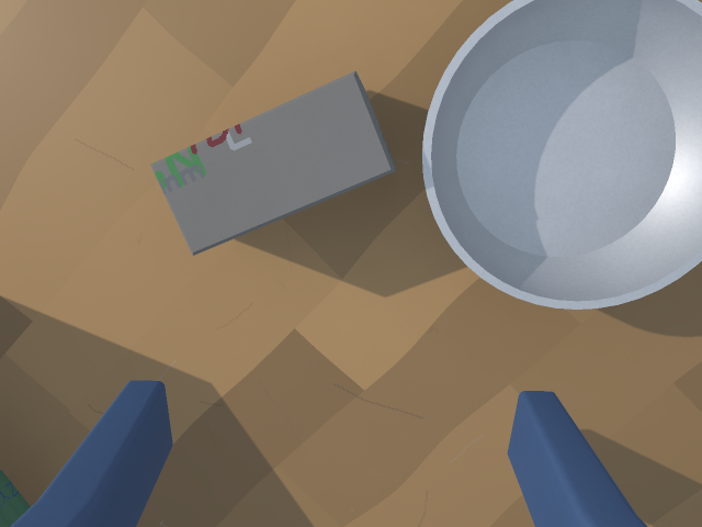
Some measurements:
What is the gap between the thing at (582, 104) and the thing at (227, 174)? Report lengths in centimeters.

0.7 cm

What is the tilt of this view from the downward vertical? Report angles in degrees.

13 deg

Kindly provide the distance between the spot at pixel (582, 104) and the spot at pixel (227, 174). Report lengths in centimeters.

9.6 cm

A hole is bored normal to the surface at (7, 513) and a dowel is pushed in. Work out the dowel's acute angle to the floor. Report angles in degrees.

0 deg

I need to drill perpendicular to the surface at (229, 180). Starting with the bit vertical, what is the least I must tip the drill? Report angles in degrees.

0 deg

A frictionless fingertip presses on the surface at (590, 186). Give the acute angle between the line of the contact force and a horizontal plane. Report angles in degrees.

90 deg

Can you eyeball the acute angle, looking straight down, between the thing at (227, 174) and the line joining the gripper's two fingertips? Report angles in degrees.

24 deg

